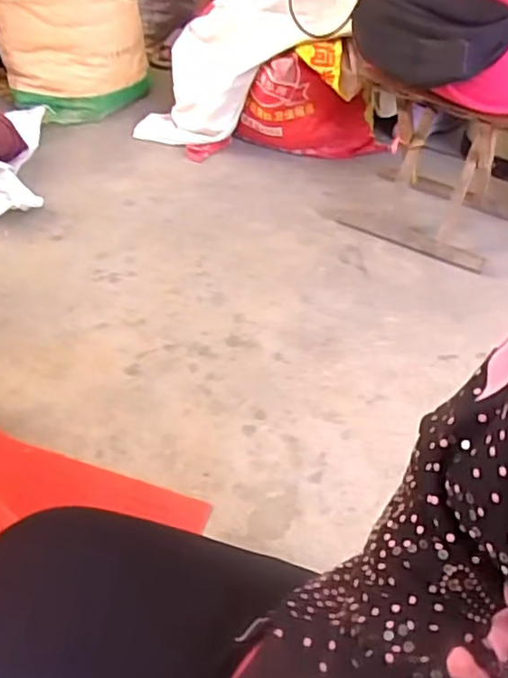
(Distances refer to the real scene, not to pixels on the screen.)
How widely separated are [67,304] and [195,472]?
0.388 meters

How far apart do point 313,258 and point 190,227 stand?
25.1cm

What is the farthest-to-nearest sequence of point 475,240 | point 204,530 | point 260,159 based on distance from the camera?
point 260,159, point 475,240, point 204,530

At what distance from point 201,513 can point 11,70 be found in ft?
3.961

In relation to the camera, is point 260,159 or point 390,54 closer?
point 390,54

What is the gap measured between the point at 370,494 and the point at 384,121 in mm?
1018

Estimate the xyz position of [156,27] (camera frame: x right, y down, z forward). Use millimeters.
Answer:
(-282, -904, 1799)

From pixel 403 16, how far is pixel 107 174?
2.307ft

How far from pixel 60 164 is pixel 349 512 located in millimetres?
981

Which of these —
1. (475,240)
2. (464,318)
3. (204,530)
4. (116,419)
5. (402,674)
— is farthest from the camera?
(475,240)

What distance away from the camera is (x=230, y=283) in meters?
1.090

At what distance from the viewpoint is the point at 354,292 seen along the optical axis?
1.086 m

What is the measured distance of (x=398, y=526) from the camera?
26.5cm

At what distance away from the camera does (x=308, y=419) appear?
885 mm

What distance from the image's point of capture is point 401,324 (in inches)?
41.20

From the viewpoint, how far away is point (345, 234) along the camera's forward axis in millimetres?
1212

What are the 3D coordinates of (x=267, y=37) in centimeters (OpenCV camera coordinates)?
(2.7, -61.8, 126.8)

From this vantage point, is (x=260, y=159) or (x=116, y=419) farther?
(x=260, y=159)

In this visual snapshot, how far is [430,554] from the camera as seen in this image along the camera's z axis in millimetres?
248

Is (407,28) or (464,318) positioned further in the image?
(464,318)

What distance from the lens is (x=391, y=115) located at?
1.479 meters

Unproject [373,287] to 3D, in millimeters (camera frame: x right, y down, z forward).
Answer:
(211, -91, 1091)

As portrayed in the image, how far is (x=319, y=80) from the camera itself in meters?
1.280
